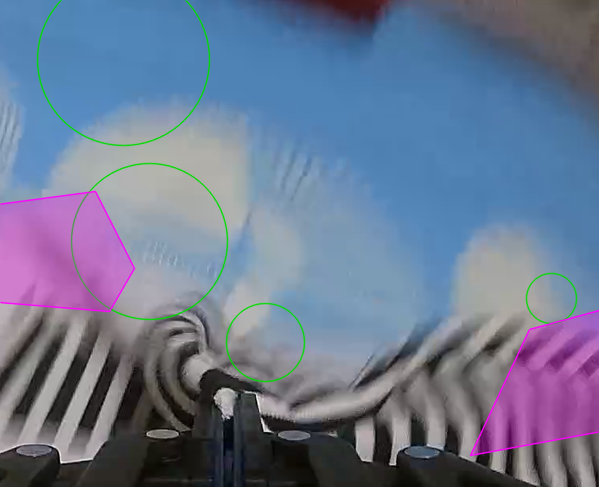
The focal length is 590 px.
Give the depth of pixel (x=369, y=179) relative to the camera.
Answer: 19.4 inches
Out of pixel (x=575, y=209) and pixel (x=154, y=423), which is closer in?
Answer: pixel (x=154, y=423)
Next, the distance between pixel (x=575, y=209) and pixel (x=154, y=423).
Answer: 22.4 inches
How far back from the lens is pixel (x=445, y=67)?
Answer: 29.2 inches
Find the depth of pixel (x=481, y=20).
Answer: 39.2 inches
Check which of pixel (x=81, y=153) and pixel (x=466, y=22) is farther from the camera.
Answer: pixel (x=466, y=22)
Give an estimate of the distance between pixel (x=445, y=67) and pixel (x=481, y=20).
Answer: 13.5 inches
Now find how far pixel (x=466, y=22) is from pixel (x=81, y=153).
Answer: 30.9 inches
